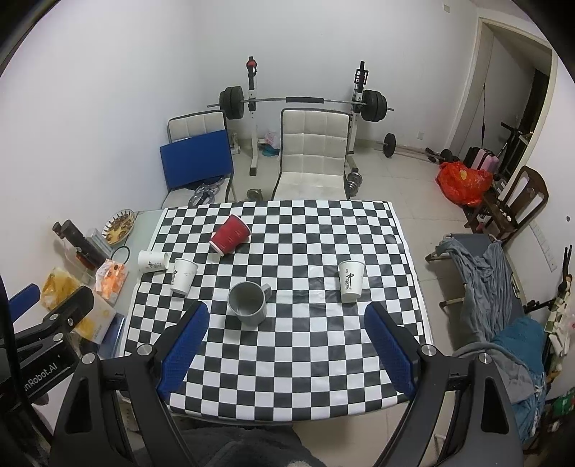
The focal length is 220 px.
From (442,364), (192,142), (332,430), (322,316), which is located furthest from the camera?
(192,142)

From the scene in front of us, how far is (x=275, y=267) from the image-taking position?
640 mm

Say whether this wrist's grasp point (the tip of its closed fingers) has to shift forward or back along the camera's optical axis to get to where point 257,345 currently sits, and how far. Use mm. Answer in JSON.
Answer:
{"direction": "forward", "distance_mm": 379}

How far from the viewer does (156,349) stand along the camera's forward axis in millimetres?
73

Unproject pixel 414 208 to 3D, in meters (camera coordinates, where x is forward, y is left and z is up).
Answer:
(1.810, -1.197, 0.328)

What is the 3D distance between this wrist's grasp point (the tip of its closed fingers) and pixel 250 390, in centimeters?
44.9

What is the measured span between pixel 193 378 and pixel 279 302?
0.308 meters

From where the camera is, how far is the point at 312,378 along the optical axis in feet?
1.506

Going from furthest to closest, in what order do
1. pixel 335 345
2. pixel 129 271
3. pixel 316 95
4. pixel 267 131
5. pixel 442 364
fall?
pixel 267 131 → pixel 316 95 → pixel 129 271 → pixel 335 345 → pixel 442 364

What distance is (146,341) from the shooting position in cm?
49.4

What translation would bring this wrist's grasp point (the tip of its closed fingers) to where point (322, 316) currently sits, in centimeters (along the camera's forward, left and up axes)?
(42.3, -9.5, -15.2)

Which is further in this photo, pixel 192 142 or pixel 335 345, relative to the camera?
pixel 192 142

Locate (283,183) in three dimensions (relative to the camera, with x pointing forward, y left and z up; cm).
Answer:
(131.7, 1.5, 36.8)

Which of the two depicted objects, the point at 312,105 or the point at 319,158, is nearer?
the point at 319,158

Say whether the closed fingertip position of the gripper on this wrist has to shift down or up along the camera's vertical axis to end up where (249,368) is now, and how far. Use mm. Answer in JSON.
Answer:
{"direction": "down", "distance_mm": 266}

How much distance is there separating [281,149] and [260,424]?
1.335 m

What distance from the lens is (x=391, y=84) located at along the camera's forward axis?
1.726m

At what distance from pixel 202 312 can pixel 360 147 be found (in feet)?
9.039

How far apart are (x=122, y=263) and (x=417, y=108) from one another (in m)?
2.974

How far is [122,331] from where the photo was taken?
0.501 metres

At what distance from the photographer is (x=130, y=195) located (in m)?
0.895

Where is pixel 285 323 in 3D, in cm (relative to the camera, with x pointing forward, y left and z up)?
(54.4, 0.1, -20.3)

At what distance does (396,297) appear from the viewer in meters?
0.575

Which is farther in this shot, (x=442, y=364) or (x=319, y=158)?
(x=319, y=158)

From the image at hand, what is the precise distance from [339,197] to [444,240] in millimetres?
813

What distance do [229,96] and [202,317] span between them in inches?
77.57

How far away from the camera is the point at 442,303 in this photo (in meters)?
1.256
